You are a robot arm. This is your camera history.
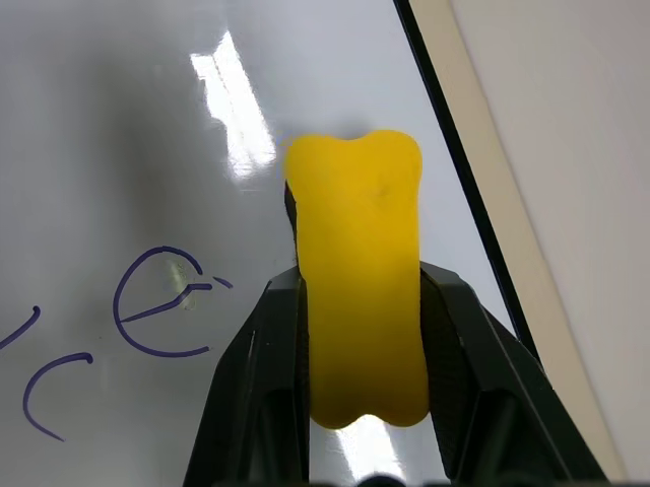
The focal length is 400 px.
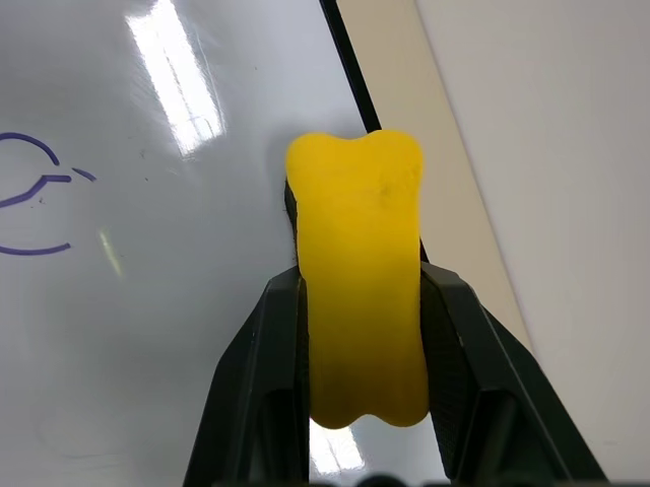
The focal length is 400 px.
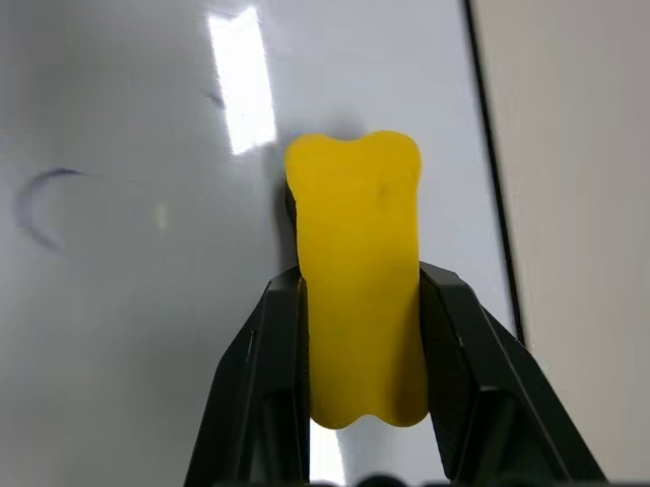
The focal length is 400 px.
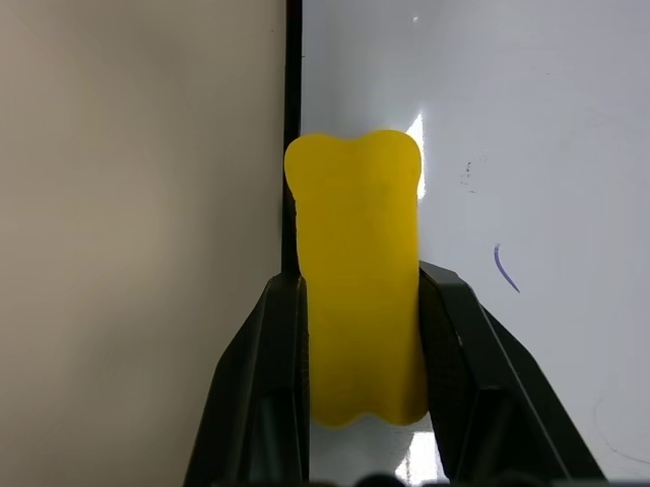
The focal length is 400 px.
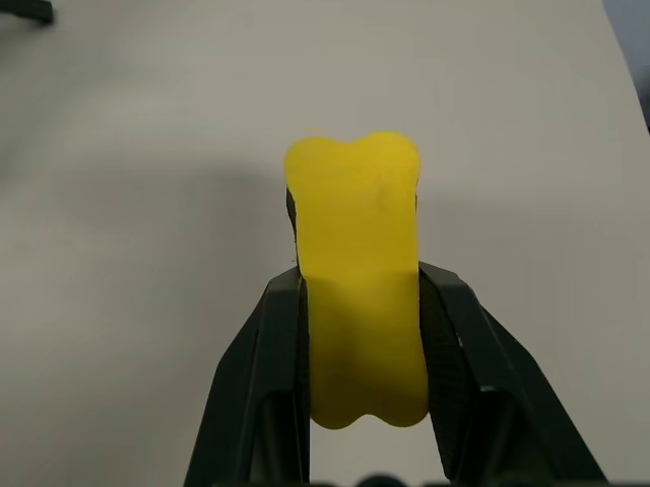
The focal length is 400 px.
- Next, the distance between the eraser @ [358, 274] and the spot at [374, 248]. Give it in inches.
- 0.3 inches
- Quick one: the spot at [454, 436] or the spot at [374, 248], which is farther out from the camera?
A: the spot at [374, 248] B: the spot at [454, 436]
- A
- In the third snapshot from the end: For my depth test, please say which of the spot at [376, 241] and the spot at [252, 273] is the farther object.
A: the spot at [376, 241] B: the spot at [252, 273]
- B
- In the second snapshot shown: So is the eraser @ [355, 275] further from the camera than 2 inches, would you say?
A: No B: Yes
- B
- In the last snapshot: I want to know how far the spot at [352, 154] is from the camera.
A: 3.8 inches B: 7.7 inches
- A
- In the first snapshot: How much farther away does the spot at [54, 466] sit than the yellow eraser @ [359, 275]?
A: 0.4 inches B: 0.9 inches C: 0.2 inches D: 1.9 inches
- B
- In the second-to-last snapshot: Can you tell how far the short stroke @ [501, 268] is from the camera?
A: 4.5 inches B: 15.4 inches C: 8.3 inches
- A
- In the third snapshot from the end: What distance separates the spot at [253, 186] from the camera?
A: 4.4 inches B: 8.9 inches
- A
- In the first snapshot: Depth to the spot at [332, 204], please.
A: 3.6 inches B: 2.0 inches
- A
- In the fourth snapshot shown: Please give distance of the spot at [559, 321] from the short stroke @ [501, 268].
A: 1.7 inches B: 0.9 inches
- B
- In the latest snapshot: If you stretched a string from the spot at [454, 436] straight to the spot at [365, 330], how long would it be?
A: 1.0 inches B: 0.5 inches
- A
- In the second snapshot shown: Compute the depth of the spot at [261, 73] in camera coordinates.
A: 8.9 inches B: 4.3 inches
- B
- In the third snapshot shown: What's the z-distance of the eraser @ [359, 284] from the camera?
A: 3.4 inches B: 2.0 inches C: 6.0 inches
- A
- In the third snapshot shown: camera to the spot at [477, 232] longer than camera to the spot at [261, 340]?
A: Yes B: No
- A
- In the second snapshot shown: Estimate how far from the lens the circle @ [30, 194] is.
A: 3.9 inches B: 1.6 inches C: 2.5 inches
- A
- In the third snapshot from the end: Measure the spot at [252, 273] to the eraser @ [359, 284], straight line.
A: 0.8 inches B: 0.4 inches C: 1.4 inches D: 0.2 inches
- C
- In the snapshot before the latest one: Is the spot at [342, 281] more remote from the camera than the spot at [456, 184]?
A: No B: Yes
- A
